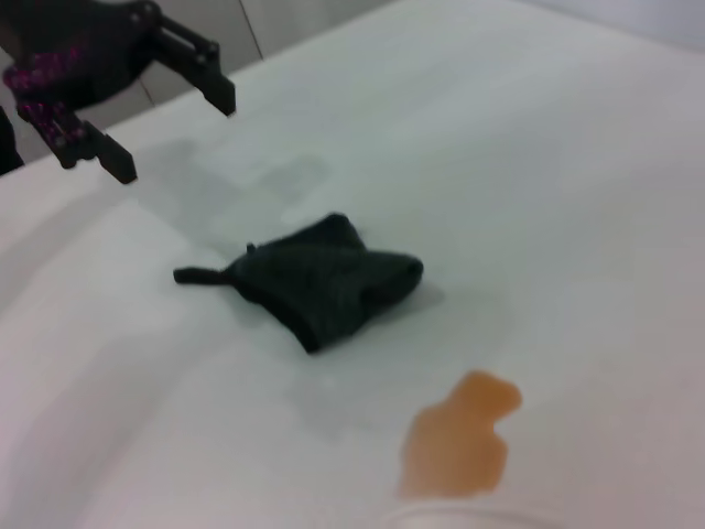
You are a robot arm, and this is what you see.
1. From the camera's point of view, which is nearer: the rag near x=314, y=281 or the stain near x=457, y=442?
That would be the stain.
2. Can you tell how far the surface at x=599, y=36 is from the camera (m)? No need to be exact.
Its depth is about 0.58 meters.
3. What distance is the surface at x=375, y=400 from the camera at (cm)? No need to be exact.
Roughly 34 centimeters from the viewpoint.
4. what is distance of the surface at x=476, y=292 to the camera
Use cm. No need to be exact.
The camera is 38 centimeters from the surface at x=476, y=292.
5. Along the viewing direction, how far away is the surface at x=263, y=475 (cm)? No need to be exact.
The camera is 32 centimeters from the surface at x=263, y=475.
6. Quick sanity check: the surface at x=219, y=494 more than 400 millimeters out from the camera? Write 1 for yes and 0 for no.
0
